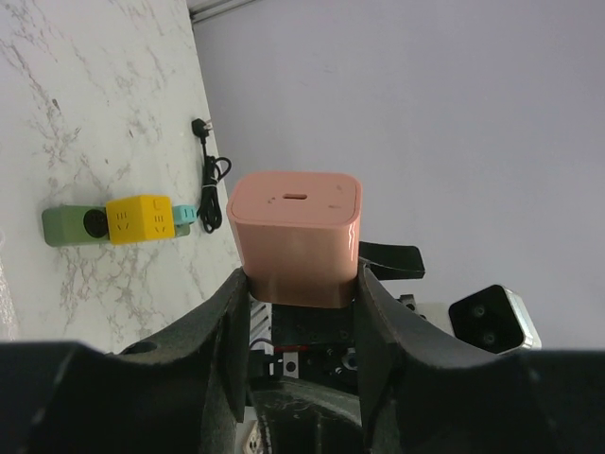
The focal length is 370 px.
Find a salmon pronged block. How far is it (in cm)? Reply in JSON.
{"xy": [295, 232], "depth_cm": 11.2}
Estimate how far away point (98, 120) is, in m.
0.538
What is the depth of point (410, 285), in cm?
85.3
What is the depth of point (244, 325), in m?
0.105
